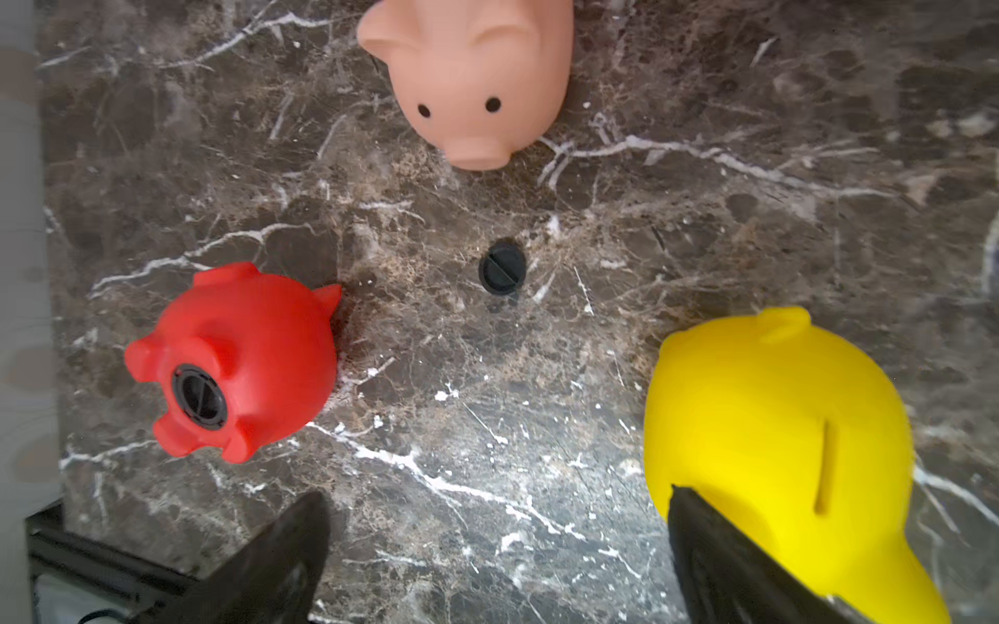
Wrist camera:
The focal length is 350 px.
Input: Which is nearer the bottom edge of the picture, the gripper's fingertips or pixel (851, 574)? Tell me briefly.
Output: Pixel (851, 574) is closer to the bottom edge than the gripper's fingertips.
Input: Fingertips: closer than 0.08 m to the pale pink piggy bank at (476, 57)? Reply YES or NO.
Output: NO
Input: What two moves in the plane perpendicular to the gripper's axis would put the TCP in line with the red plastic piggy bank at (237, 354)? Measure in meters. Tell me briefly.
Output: Move the gripper 0.159 m left and 0.029 m down.
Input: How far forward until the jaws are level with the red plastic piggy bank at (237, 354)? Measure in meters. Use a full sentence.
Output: Measured along the approach axis, the fingertips are short of the red plastic piggy bank at (237, 354) by 0.114 m.
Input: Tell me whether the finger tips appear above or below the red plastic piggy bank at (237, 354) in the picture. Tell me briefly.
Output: The finger tips appear below the red plastic piggy bank at (237, 354) in the picture.
